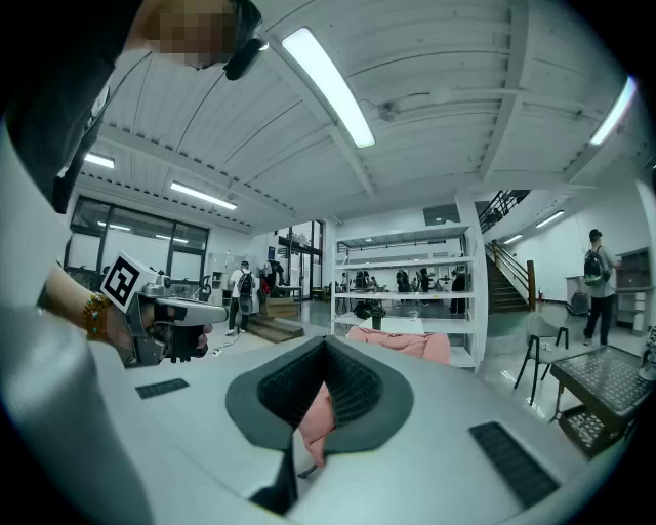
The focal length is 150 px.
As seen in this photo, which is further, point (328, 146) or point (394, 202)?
point (394, 202)

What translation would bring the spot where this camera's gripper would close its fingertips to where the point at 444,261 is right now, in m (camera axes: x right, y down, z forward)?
(1.405, -0.037, 1.500)

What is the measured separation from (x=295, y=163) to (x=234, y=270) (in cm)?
314.2

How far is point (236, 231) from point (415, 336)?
16.524 ft

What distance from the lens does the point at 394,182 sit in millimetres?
2469

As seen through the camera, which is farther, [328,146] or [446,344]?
[328,146]

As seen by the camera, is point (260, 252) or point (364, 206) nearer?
point (364, 206)

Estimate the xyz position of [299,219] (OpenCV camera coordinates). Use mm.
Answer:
(-684, -1010, 3750)

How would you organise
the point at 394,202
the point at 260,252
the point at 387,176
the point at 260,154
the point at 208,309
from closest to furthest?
the point at 208,309 → the point at 260,154 → the point at 387,176 → the point at 394,202 → the point at 260,252

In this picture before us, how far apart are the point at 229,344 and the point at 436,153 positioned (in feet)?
15.116

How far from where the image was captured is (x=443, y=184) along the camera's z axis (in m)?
2.113

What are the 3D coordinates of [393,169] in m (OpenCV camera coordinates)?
(1.043, -1.447, 2.161)

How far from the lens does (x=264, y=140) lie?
1.632 metres

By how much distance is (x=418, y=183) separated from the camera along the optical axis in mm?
2333

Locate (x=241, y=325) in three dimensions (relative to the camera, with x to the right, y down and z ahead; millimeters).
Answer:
(-1940, 1465, 3102)

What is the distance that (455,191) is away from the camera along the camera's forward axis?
2022 millimetres

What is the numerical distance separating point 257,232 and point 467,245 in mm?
5129

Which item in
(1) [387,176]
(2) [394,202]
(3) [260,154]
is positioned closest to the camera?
(3) [260,154]

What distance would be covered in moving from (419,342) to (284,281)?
4.723 m

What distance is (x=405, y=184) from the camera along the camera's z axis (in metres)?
2.464

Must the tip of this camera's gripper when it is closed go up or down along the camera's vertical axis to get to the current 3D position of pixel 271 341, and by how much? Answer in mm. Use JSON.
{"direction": "down", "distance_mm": 1579}

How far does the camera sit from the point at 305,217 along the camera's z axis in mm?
3641

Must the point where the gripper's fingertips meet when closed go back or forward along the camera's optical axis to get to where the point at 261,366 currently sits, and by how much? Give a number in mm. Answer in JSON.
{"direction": "back", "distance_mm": 41}

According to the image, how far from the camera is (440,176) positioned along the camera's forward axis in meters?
2.122

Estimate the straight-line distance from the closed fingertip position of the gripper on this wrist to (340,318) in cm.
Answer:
229.4

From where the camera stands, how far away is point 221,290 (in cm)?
343.1

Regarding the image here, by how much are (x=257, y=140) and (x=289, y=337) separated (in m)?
3.359
